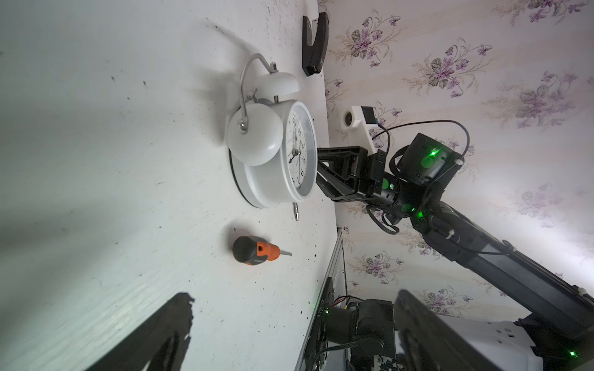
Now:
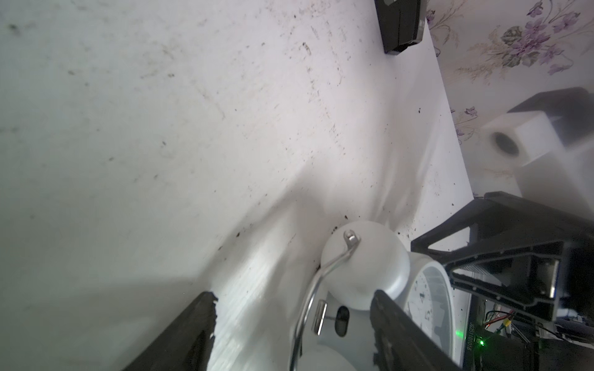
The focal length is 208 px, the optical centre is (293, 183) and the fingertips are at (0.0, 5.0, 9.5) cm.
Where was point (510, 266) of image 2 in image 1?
[339, 165]
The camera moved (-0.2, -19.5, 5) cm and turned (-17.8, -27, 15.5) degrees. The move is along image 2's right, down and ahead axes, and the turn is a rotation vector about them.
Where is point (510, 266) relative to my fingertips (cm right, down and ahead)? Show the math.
Same point in image 1: (339, 165)
Lens distortion: small
Without the rotation = (339, 165) rotated by (17.8, 27, -15.5) degrees = (455, 46)
Shift in y = 46 - 266 = -220 px
Pixels from centre = 46 - 183 = -137 px
Depth = (focal length · move down - pixels from centre · move ahead) / shift = (208 · (-19.5) - (-137) · 5) / (-220) = (-4056 - (-685)) / (-220) = -3371 / (-220) = 15.3 cm
Right of the camera ≈ 16.1 cm
Down from the camera ≈ 5.8 cm
From the fingertips = (right, down, depth) - fingertips = (16.1, 5.8, 15.3) - (0.0, 5.0, 9.5) = (16.1, 0.8, 5.8) cm
Between the fingers? no
